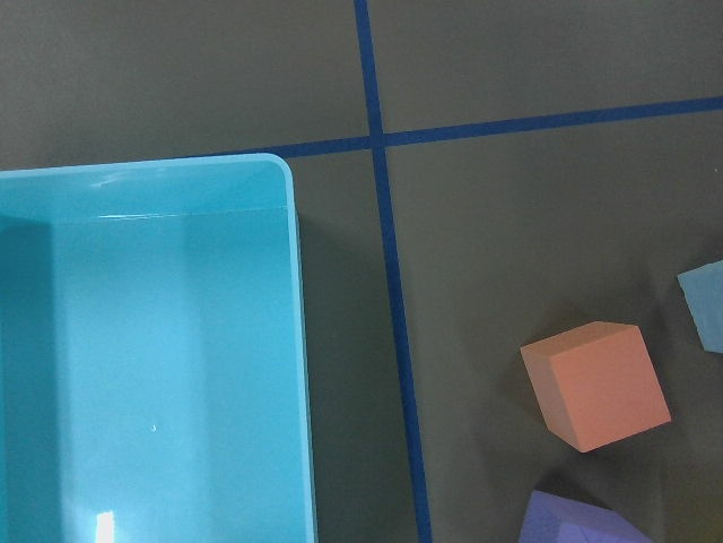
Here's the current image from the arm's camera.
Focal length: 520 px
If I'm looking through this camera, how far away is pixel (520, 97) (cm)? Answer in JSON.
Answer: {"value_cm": 39.4}
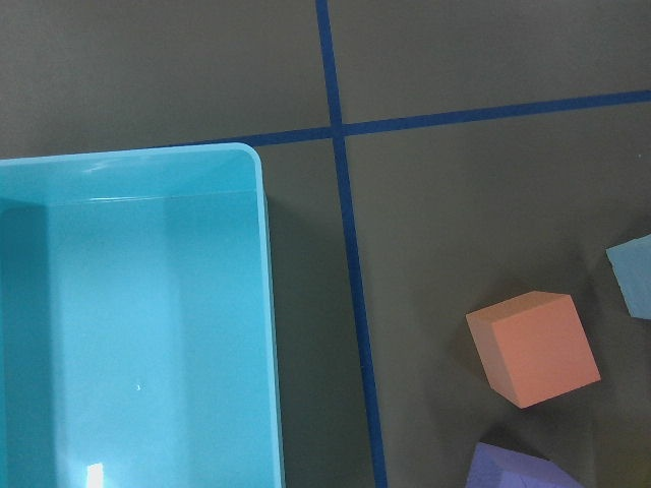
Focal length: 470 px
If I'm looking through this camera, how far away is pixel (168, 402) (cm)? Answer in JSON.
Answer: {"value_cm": 37.1}
